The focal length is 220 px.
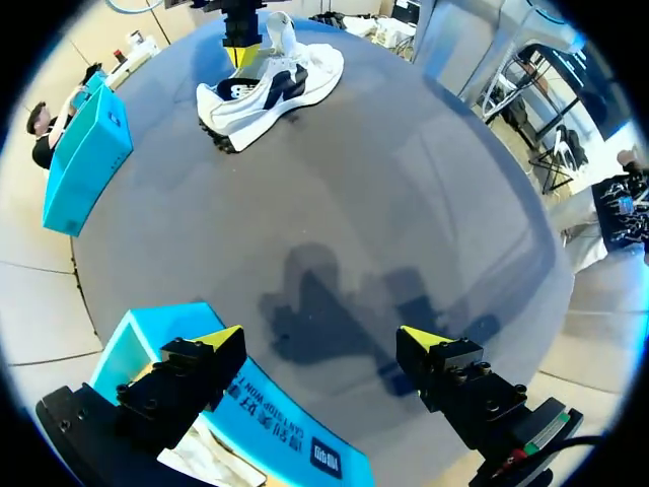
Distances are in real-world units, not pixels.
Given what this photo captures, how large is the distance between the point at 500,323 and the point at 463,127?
37.9 centimetres

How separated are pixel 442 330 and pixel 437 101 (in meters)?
0.433

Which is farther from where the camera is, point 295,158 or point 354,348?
point 295,158

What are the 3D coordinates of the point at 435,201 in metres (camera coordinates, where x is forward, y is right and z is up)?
(0.287, 0.171, 0.071)

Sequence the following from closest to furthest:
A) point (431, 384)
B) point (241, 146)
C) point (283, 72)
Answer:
point (431, 384)
point (283, 72)
point (241, 146)

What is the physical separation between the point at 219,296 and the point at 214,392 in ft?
0.723

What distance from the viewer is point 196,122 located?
0.313 meters

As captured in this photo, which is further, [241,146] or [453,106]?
[453,106]

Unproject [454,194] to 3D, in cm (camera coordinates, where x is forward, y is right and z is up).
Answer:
(29.0, 21.2, 8.7)

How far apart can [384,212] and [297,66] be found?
0.875 ft

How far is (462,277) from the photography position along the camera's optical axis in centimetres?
27.0

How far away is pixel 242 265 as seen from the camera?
10.70 inches

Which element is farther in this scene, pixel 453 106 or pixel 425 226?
pixel 453 106

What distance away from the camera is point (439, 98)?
1.063ft

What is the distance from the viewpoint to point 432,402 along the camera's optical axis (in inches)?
2.40

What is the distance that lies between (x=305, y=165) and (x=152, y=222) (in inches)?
10.94

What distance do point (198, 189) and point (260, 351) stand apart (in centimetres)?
25.9

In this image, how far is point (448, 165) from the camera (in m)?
0.297

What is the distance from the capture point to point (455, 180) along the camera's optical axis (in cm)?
29.4

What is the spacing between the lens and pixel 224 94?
0.222 metres

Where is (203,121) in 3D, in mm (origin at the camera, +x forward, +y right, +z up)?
(228, -167, 178)

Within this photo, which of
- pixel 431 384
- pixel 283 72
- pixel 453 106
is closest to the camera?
pixel 431 384

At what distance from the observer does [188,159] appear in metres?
0.299
